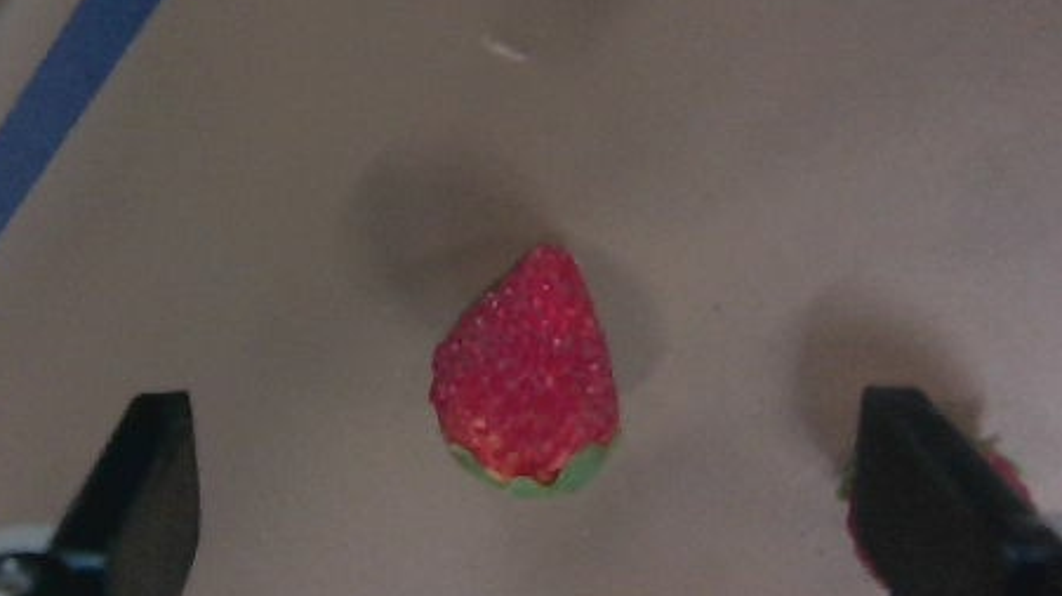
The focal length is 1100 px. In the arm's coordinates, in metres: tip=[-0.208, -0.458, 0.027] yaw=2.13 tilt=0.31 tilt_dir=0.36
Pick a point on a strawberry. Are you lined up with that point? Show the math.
Strawberry: pixel (526, 392)
Spot straight below the gripper: (523, 364)
Error right in the image ~ 0.000 m
Error up in the image ~ -0.004 m
Image right, in the arm's axes = (cos(yaw), sin(yaw)) = (cos(2.13), sin(2.13)) = (-0.531, 0.848)
Image up, in the arm's axes = (-sin(yaw), cos(yaw)) = (-0.848, -0.531)
Move = error right * image right + error up * image up = 0.000 * (-0.531, 0.848) + (-0.004) * (-0.848, -0.531) = (0.003, 0.002) m
Goal = tip + move = (-0.208, -0.458) + (0.003, 0.002) = (-0.205, -0.456) m
Distance to move = sqrt(0.003**2 + 0.002**2) = 0.004 m
Lined up (within 0.02 m)? 0.004 < 0.02, so yes
